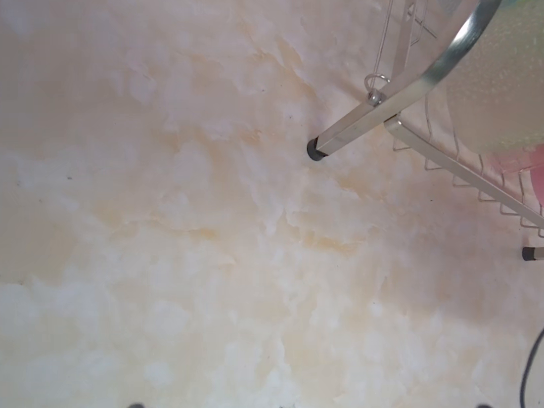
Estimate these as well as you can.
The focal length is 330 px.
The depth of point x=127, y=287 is 20.3 centimetres.
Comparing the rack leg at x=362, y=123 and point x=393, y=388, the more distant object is point x=393, y=388.
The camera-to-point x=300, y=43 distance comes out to 27.4 centimetres.
